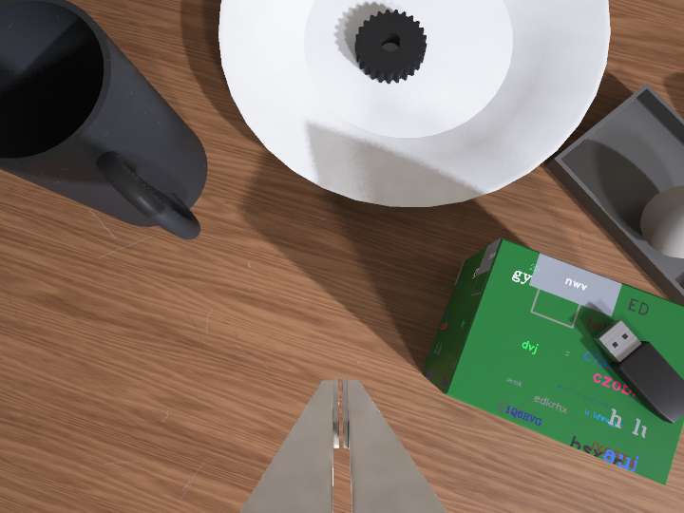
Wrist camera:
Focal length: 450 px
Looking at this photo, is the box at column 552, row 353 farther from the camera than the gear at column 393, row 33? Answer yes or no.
no

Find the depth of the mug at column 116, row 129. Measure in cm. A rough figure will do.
19 cm

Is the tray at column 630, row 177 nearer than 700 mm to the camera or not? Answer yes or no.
yes

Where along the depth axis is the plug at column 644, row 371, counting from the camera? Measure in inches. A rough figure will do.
7 in

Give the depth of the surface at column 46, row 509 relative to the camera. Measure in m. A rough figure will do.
0.26 m

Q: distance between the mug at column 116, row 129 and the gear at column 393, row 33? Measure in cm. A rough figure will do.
18 cm

